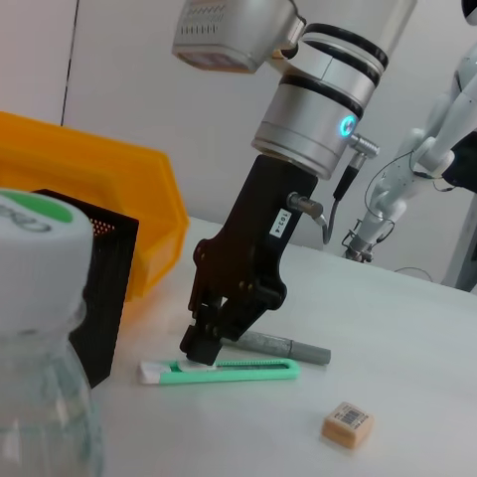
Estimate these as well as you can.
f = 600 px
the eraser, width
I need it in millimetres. 30
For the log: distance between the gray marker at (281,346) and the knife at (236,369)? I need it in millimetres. 60
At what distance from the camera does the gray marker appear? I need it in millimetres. 474
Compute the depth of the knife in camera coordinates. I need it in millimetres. 428
